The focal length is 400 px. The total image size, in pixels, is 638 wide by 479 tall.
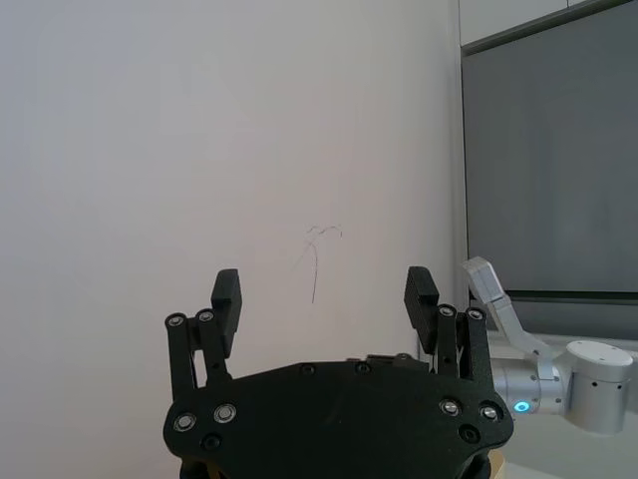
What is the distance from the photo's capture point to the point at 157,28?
481 mm

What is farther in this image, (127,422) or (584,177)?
(584,177)

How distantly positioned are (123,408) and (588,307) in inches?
44.08

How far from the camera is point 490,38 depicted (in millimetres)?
1234

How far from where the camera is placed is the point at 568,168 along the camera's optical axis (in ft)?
3.574

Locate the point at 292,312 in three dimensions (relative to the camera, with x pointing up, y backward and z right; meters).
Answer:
(-0.116, -0.667, -0.046)

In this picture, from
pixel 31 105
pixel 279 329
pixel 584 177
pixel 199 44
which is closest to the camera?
pixel 31 105

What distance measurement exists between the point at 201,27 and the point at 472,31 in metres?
1.071

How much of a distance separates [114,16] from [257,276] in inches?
14.80

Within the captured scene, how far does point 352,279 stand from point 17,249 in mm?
574

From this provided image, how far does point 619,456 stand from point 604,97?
87.6 centimetres

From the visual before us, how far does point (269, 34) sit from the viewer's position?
0.641m

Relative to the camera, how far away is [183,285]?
50.4 centimetres

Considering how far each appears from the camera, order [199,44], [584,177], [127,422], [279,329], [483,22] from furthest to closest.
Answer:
[483,22] → [584,177] → [279,329] → [199,44] → [127,422]

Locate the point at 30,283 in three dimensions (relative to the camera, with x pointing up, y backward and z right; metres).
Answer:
(-0.038, -0.374, -0.278)

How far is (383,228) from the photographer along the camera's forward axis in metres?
0.921

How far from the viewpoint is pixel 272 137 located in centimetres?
64.3

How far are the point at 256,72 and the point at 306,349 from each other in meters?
0.467

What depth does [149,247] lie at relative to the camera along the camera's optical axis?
1.539 feet

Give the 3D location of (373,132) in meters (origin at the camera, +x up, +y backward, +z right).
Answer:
(0.255, -0.896, 0.122)

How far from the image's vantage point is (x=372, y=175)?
2.910 ft

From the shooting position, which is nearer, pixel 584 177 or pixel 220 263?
pixel 220 263

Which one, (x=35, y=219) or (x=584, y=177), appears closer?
(x=35, y=219)
